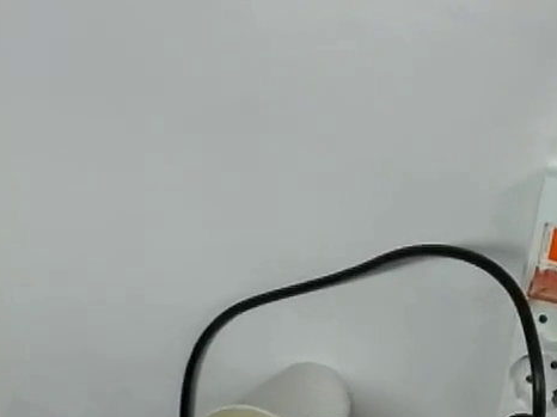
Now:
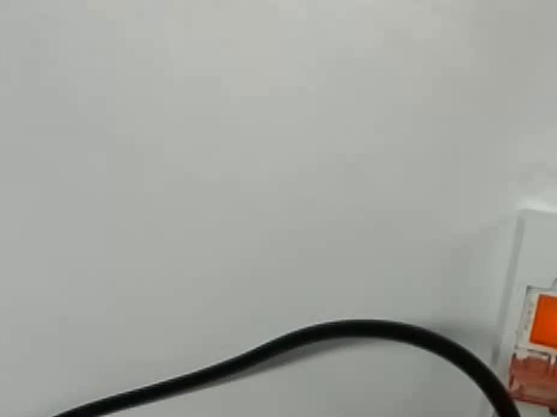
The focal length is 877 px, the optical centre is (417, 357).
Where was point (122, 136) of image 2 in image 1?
[281, 116]
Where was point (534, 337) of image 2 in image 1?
[551, 256]
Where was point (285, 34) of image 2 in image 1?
[388, 46]
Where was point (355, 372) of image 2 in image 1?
[436, 276]
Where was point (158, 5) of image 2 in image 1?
[304, 28]
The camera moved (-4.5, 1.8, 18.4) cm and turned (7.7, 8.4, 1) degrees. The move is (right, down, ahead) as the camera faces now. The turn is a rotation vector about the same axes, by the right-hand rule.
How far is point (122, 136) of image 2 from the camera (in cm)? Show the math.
Match in image 1: (281, 116)
Lens distortion: small
Without the rotation = (281, 116) rotated by (-7.7, -8.4, -1) degrees = (148, 237)
Shift in y = 237 − 136 = 101 px
Pixels from centre = 237 − 357 = -120 px
Depth = (focal length × move down − pixels from centre × move ahead) / shift = (877 × 1.8 − (-120) × 18.4) / 101 = (1578.6 − (-2208)) / 101 = 3786.6 / 101 = 37.5 cm
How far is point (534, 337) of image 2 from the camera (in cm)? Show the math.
Match in image 1: (551, 256)
Lens distortion: small
Without the rotation = (551, 256) rotated by (-7.7, -8.4, -1) degrees = (420, 374)
Shift in x = 420 − 534 = -114 px
Pixels from centre = 420 − 417 = 3 px
Depth = (focal length × move right − pixels from centre × move ahead) / shift = (877 × (-4.5) − 3 × 18.4) / (-114) = (-3946.5 − 55.2) / (-114) = -4001.7 / (-114) = 35.1 cm
